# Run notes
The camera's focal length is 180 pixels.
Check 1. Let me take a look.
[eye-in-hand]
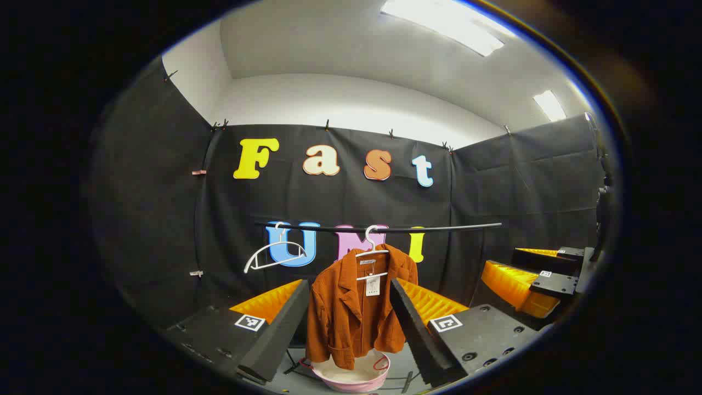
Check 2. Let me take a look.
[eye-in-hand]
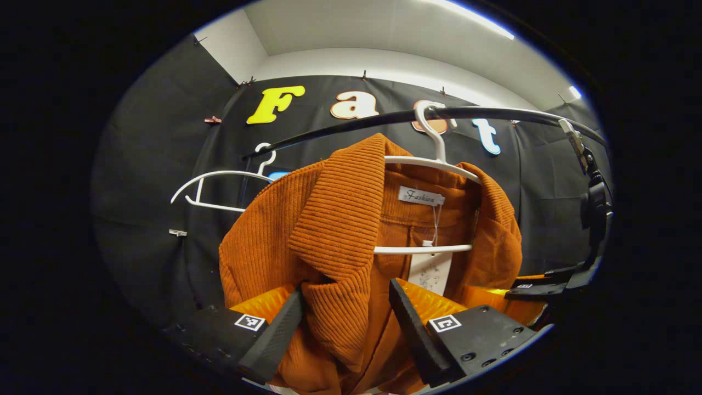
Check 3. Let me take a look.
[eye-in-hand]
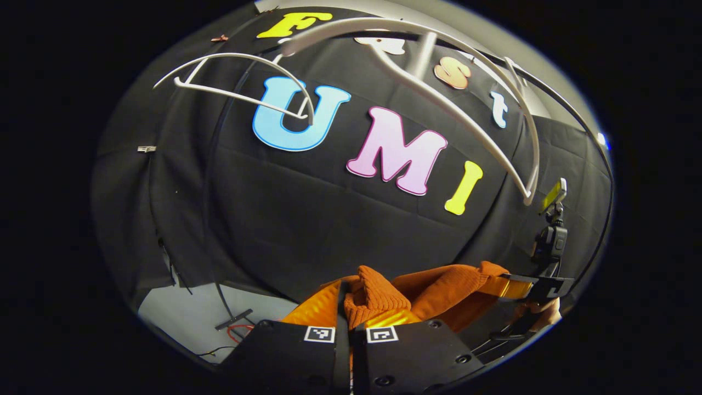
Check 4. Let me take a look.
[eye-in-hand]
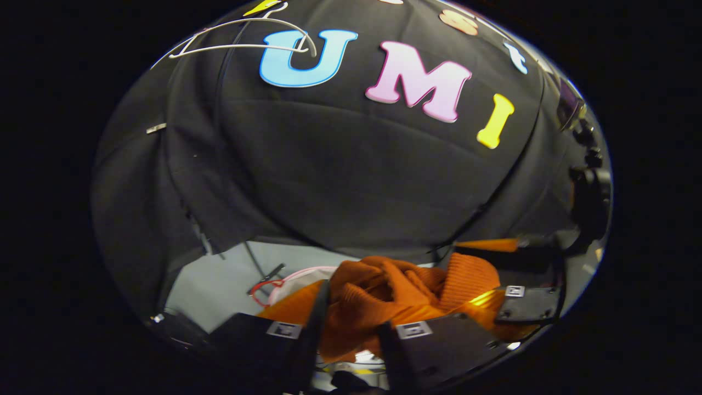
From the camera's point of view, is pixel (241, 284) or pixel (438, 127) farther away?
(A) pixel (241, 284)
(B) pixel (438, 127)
A
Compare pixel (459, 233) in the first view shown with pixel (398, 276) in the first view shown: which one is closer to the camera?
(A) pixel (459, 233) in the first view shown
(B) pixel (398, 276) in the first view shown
B
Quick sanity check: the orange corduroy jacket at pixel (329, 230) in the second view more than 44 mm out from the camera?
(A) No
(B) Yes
B
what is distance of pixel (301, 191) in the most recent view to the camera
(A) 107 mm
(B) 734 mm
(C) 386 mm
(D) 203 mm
B
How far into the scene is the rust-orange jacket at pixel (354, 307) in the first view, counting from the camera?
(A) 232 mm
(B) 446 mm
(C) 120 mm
B
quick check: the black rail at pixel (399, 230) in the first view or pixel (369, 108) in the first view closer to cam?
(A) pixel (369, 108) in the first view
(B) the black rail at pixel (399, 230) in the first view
B
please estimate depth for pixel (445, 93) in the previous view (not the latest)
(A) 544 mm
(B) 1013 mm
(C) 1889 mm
A
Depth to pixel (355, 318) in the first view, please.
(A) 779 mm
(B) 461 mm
B
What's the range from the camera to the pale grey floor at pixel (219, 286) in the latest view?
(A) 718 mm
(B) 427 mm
A
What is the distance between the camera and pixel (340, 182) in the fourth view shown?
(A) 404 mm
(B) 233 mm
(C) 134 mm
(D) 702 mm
D
